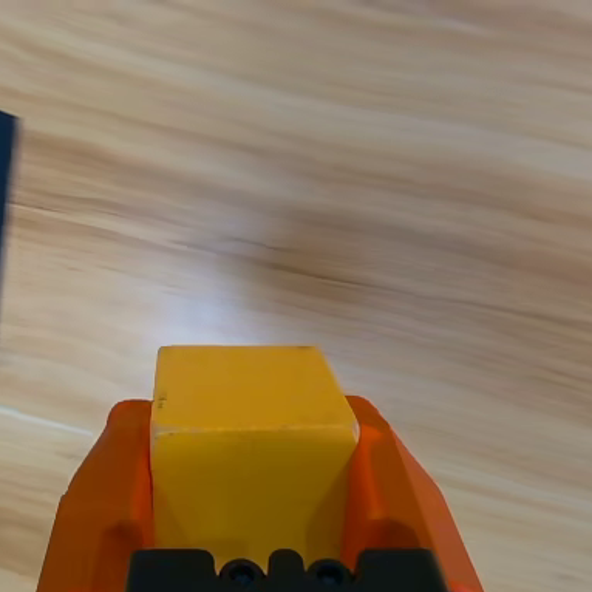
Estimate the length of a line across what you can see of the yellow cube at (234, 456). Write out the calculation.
Real size ≈ 3.9 cm
Opposite edges: (152, 456), (350, 456)
Size in the image = 350 − 152 = 198 px
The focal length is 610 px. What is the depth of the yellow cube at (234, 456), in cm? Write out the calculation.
Distance = focal length × real size ÷ size in the image = 610 × 3.9 ÷ 198 = 12.0 cm
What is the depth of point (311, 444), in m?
0.119
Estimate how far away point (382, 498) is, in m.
0.106
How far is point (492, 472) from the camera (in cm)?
26.6
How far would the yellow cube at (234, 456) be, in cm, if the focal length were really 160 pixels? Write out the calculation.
Distance = focal length × real size ÷ size in the image = 160 × 3.9 ÷ 198 = 3.2 cm
